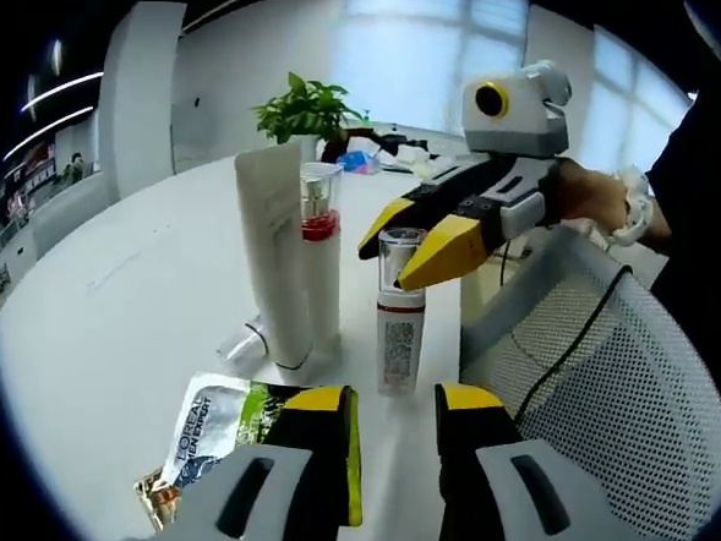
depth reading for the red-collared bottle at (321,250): 18.4 cm.
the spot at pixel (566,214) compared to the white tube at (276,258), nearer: The white tube at (276,258).
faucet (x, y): Not in view.
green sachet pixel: (218,421)
